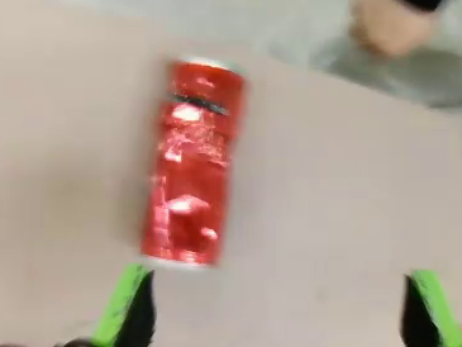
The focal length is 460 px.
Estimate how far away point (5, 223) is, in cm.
28.3
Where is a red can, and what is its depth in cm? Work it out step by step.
Position in the image: (200, 110)
Opposite edges: (177, 264), (208, 60)
Span in pixels = sqrt((208 - 177)^2 + (264 - 60)^2) = 206 px
Real span: about 13.0 cm
Depth = focal length * real span / span in pixels = 460 * 13.0 / 206 = 29.0 cm
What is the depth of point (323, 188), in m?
0.358
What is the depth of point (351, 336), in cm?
36.5
